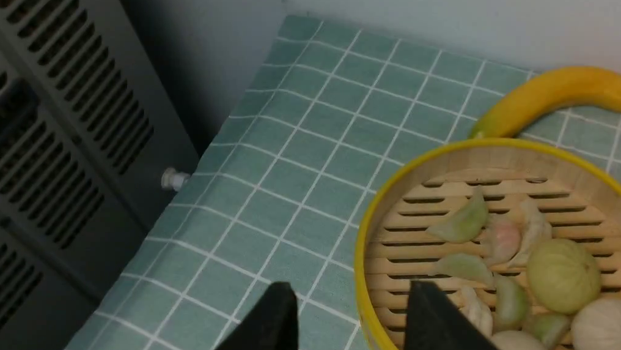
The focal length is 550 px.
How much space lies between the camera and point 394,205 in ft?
1.51

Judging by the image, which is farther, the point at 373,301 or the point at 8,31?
the point at 8,31

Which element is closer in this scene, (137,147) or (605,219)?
(605,219)

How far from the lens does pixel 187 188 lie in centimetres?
51.6

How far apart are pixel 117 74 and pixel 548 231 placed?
0.52 m

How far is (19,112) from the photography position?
56.9 cm

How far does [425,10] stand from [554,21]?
0.13 m

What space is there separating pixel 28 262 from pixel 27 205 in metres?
0.07

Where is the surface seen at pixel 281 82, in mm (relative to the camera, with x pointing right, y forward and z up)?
(-30, 583, 96)

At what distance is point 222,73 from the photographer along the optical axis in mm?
866

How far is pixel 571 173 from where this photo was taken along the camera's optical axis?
450mm

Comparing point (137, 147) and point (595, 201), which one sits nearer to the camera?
point (595, 201)

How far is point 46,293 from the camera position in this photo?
0.70 meters

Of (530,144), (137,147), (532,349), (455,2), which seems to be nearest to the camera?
(532,349)

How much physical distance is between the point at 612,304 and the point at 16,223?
58.0cm

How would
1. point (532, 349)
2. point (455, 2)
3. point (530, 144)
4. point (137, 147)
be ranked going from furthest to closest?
point (137, 147), point (455, 2), point (530, 144), point (532, 349)

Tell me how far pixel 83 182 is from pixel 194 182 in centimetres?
23.8

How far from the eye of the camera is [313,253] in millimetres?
459

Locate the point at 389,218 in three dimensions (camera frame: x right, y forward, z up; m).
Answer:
(0.066, 0.454, -0.036)

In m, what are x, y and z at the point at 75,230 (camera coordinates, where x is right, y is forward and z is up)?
(-0.291, 0.706, -0.069)

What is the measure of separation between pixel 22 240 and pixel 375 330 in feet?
1.48

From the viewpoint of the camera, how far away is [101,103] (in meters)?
0.67

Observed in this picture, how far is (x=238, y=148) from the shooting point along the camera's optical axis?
1.761 feet
